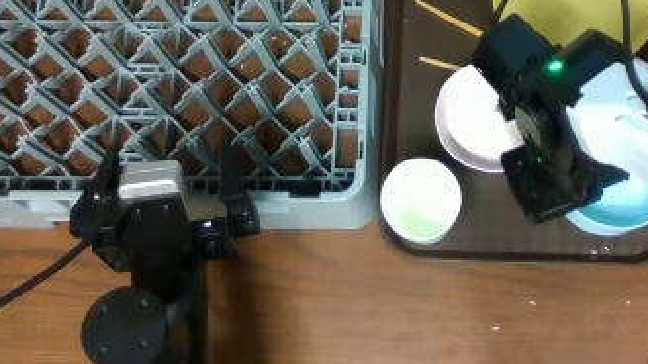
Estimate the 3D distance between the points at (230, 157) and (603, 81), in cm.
31.8
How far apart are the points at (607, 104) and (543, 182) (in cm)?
20.4
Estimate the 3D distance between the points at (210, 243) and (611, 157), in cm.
32.3
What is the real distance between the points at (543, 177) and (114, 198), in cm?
36.2
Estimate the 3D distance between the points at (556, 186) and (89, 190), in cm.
38.2
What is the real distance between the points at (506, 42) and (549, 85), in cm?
9.8
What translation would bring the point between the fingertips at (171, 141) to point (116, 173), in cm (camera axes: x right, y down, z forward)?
-4.3, 2.6, -0.9
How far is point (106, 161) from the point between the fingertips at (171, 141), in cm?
5.4
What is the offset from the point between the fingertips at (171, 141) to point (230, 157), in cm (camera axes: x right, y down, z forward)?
5.5, 1.2, -2.3
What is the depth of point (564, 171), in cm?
73.2
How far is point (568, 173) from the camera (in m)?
0.734
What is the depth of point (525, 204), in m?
0.780
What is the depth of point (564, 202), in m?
0.779
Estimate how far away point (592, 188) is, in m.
0.784
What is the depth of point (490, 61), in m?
0.734
